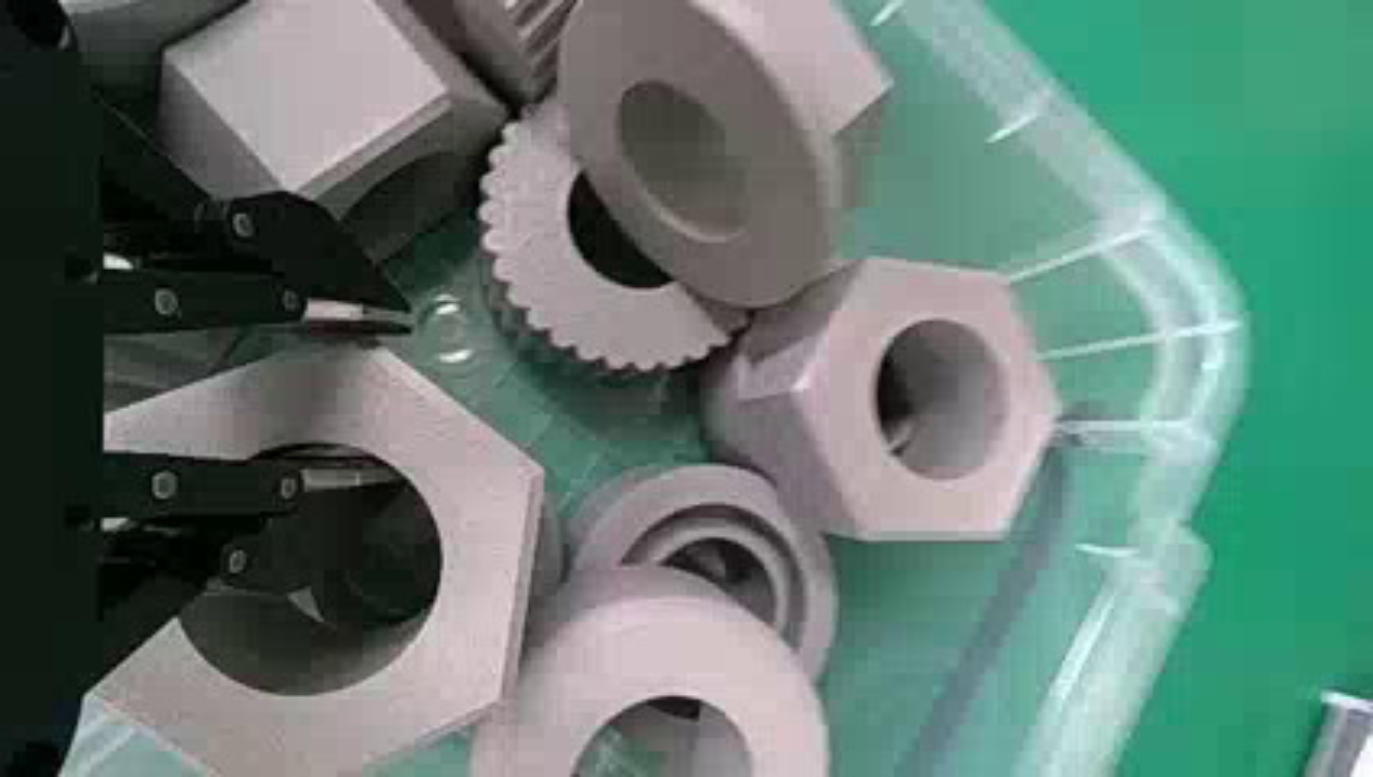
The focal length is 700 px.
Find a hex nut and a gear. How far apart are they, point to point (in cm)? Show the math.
Hex nut: pixel (306, 118), depth: about 18.1 cm
Gear: pixel (613, 315), depth: about 23.9 cm
Offset across the image: about 8.7 cm
Depth offset = 23.9 - 18.1 = 5.8 cm
Straight-line distance = sqrt(offset across the image^2 + depth offset^2) = sqrt(8.7^2 + 5.8^2) = 10.5 cm
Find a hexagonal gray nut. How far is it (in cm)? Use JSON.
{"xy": [280, 694], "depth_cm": 14.2}
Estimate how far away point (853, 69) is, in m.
0.18
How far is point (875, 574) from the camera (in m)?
0.27
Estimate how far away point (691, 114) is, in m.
0.21
